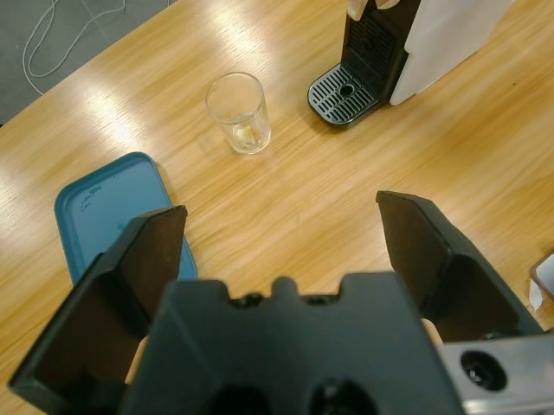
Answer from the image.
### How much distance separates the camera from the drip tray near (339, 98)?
360 mm

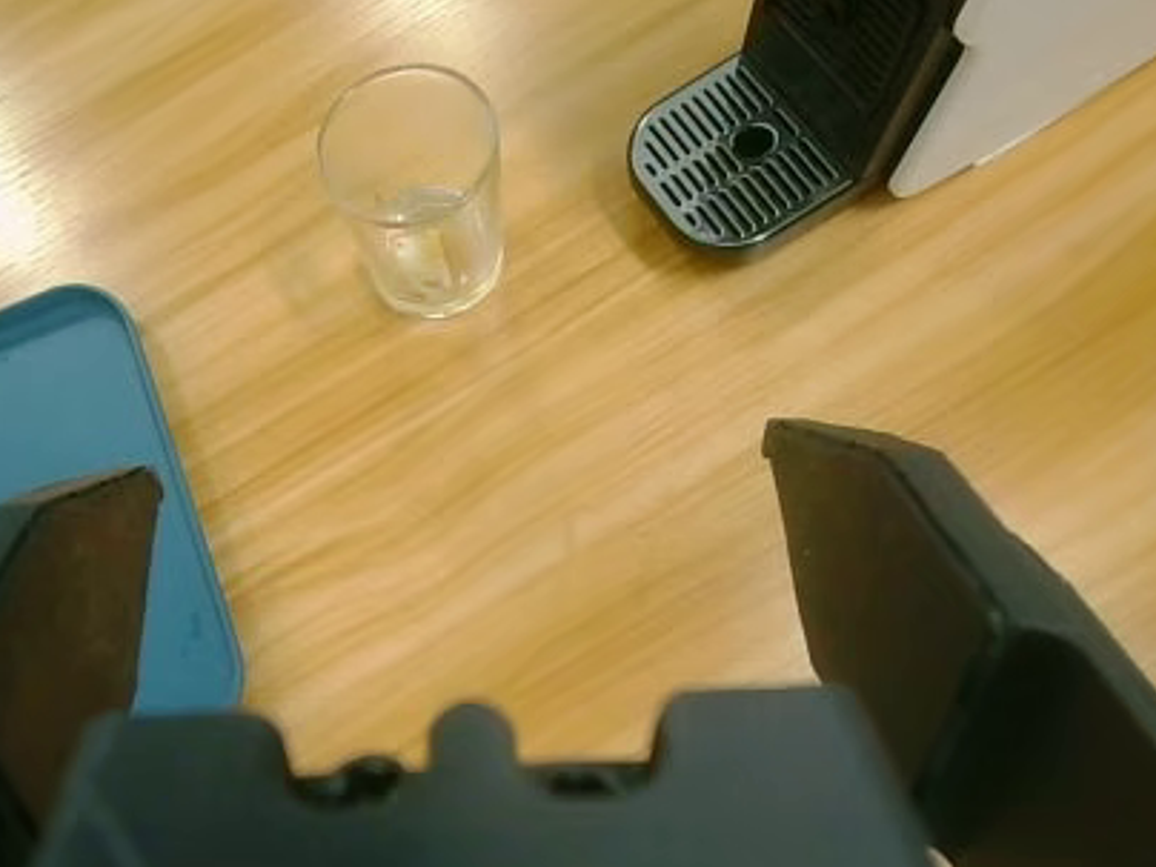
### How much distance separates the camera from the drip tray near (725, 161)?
378 mm

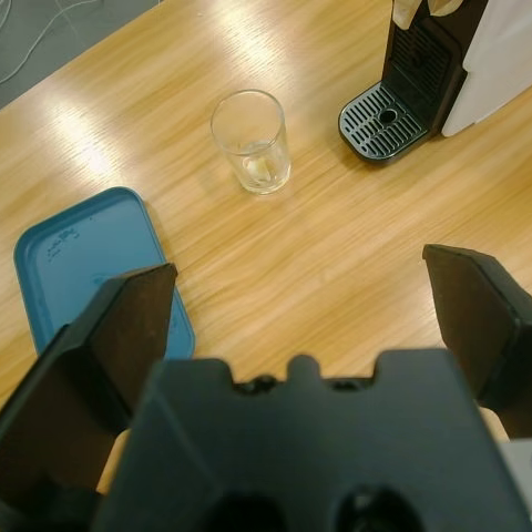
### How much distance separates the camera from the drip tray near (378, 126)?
365 mm

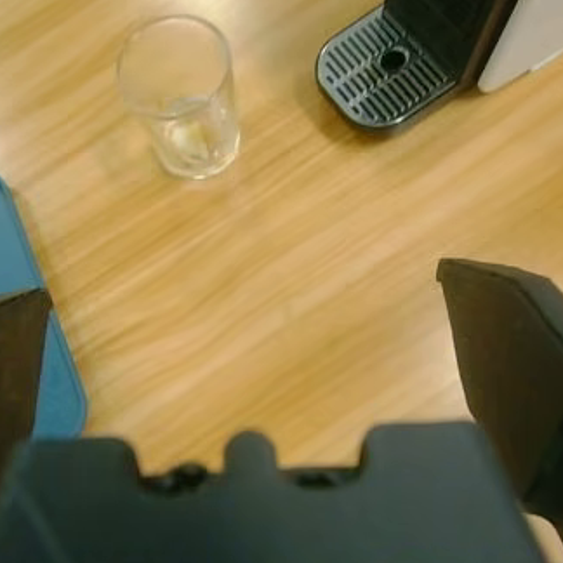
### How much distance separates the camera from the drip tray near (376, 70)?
366 mm

